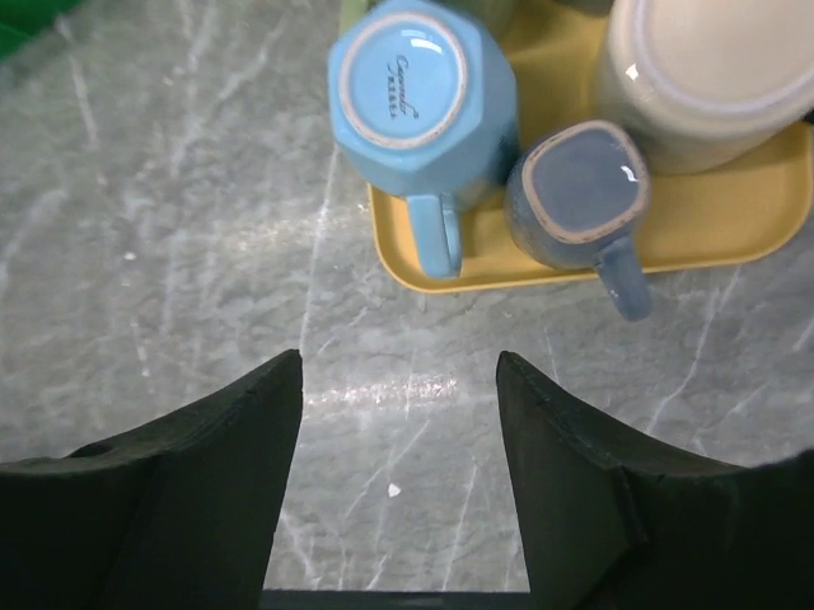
Operator: How big is the gap between the gripper tips and the yellow tray located at (730, 215)?
Robot: approx 0.208 meters
Operator: I'm aiming for the white cup located at (702, 76): left or right from here?
Robot: I'm going with right.
Operator: fingers to the mug located at (422, 85) how far
Robot: The gap is 0.099 meters.
Operator: Please estimate how far the white cup located at (702, 76) lies ahead of the gripper tips along its pointing axis.
Robot: The white cup located at (702, 76) is 0.093 meters ahead.
